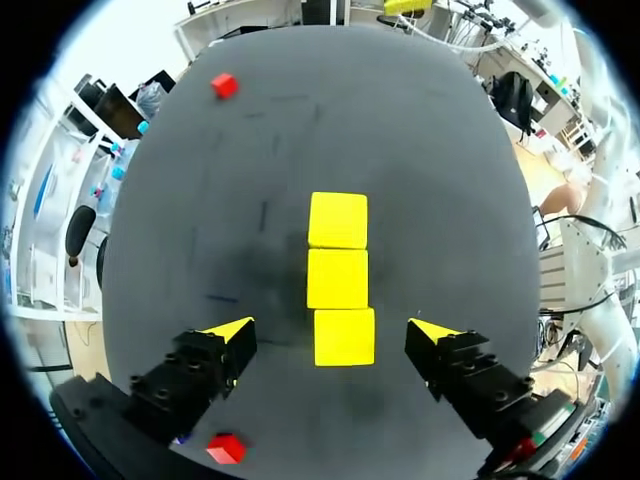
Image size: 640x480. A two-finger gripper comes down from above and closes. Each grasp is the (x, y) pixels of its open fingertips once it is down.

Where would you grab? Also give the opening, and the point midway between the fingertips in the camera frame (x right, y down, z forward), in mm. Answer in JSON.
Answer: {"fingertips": [[294, 282], [375, 280]], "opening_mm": 53, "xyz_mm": [4, 24, 135]}

